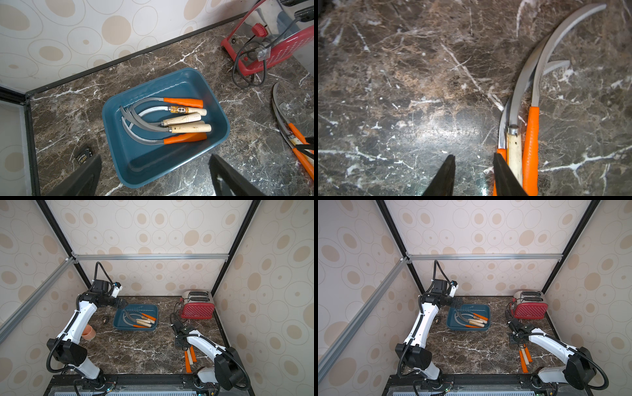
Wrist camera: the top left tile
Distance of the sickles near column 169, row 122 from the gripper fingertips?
Around 276 millimetres.
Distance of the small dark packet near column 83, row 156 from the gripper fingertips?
Around 350 millimetres.
